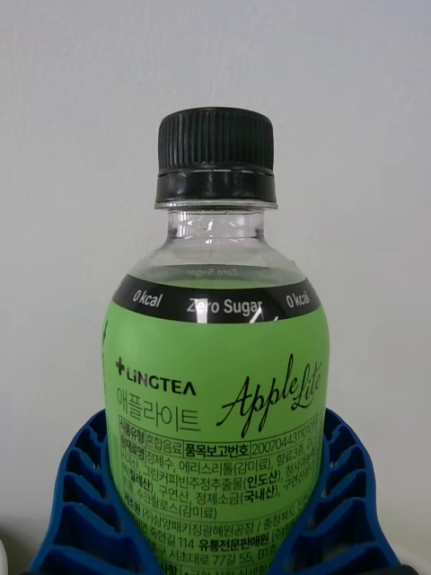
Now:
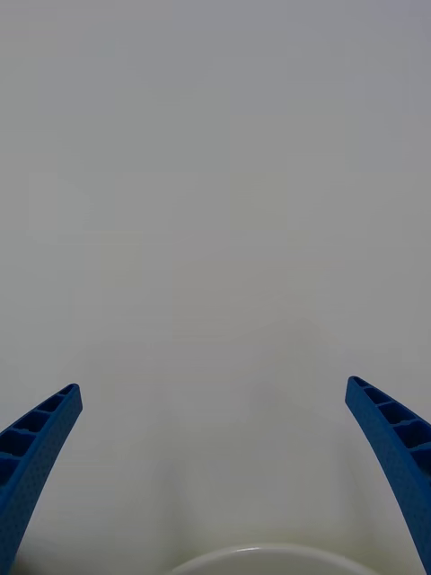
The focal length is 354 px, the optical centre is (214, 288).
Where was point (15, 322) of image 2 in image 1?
out of view
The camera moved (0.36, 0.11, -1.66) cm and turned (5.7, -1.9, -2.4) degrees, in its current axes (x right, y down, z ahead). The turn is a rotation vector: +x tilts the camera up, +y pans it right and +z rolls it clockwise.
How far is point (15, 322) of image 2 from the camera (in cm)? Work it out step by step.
In image 1: out of view, so can't triangulate
Depth by eye ≈ 22.9 cm
